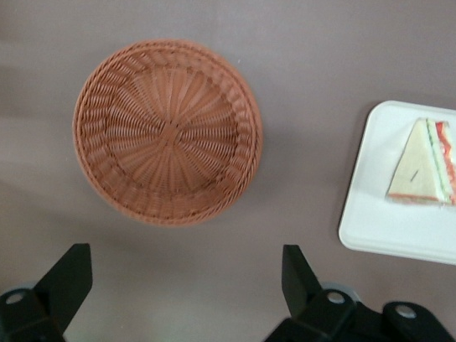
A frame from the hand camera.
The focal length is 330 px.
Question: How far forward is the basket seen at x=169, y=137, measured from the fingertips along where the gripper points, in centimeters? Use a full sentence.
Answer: Along where the gripper points, the separation between its tips and the basket seen at x=169, y=137 is 38.6 centimeters.

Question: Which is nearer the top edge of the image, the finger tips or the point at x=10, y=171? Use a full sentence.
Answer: The point at x=10, y=171 is nearer the top of the image than the finger tips.

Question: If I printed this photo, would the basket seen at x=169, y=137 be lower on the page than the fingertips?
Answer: No.

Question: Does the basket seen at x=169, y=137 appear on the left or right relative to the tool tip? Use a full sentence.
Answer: To center on the basket seen at x=169, y=137, the arm must translate left.

